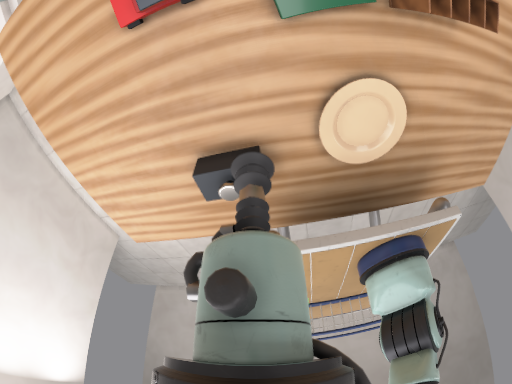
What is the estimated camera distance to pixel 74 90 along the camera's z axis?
0.317 metres

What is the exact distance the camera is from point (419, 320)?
0.859 ft

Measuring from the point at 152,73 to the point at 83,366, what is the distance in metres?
2.423

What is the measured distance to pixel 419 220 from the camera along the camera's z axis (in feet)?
1.165

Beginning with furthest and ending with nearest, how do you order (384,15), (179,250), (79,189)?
(179,250)
(79,189)
(384,15)

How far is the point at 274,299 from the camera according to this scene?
5.6cm

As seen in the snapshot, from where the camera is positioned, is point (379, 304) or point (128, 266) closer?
point (379, 304)

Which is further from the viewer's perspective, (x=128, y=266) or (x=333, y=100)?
(x=128, y=266)

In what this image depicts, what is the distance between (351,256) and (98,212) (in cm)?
235.0

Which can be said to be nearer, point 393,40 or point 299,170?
point 393,40

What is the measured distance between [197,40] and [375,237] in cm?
46.8

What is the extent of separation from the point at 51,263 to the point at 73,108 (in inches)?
69.66

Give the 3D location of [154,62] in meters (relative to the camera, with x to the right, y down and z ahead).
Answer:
(-0.178, -0.227, 0.308)

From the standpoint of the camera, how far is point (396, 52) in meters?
0.285

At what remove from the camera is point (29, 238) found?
104.0 centimetres

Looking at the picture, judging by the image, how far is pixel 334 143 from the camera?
1.384ft

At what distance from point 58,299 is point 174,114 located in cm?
202.4

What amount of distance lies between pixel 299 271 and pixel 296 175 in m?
0.449

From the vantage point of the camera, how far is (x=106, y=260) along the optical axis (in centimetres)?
189.2

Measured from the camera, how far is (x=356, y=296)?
633mm

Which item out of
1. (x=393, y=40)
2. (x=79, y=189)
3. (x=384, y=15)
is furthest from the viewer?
(x=79, y=189)

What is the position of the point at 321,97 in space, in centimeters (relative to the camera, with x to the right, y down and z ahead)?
(12.1, -17.4, 36.6)

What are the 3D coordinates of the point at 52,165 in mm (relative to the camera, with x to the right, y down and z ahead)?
(-1850, -241, 1370)
